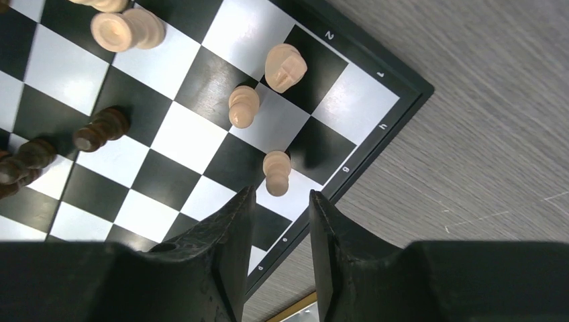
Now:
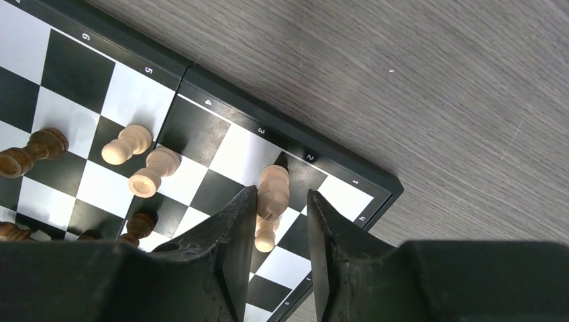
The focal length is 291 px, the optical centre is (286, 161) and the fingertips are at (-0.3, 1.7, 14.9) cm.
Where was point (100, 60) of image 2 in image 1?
out of view
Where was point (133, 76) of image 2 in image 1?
out of view
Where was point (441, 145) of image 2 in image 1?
[479, 42]
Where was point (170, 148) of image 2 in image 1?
[153, 12]
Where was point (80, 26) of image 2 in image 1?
out of view
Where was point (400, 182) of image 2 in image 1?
[430, 84]
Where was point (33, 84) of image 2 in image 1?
out of view
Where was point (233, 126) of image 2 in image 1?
out of view
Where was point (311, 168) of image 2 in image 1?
[330, 51]
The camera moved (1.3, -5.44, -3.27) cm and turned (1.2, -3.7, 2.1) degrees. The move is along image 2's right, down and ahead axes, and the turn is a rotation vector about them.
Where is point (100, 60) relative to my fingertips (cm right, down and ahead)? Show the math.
Match in image 1: out of view, so can't triangulate
Estimated depth ≈ 14.5 cm
Right of the camera = (x - centre x) * depth / focal length = (100 - 286) * 14.5 / 291 = -9.3 cm
Down from the camera = (y - centre y) * depth / focal length = (60 - 161) * 14.5 / 291 = -5.0 cm
From the fingertips = (right, down, depth) - fingertips = (-9.3, -5.0, 14.5) - (-0.3, 1.7, 14.9) = (-9.0, -6.7, -0.4) cm
Between the fingers? no
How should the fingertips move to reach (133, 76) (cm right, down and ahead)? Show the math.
Match in image 1: out of view, so can't triangulate
Estimated depth ≈ 14.9 cm
Right of the camera = (x - centre x) * depth / focal length = (133 - 286) * 14.9 / 291 = -7.8 cm
Down from the camera = (y - centre y) * depth / focal length = (76 - 161) * 14.9 / 291 = -4.4 cm
From the fingertips = (right, down, depth) - fingertips = (-7.8, -4.4, 14.9) - (-0.3, 1.7, 14.9) = (-7.5, -6.1, 0.0) cm
Between the fingers? no
